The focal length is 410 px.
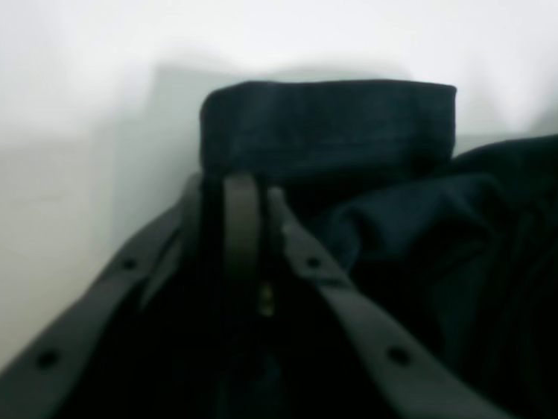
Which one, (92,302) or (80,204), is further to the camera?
(80,204)

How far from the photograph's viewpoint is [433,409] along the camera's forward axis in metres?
0.056

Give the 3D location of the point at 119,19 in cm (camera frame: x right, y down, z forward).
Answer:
(-4.6, -5.5, 11.4)

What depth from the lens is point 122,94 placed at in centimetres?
11.3

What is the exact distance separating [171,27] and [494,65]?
0.453 ft

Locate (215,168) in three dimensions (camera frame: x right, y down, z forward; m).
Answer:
(-0.020, -0.012, 0.122)

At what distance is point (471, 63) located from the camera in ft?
0.586

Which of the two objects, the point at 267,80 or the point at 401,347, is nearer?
the point at 401,347

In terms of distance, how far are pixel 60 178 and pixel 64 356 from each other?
0.060m

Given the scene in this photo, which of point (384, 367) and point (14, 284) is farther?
point (14, 284)

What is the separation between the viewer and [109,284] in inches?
3.00

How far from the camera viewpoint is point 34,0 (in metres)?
0.104

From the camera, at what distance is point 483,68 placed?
0.182 m

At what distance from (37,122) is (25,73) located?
1.3cm

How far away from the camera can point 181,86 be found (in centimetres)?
12.1

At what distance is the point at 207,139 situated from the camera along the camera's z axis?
0.402 feet

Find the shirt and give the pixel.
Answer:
(328, 127)

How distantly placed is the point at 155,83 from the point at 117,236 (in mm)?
46
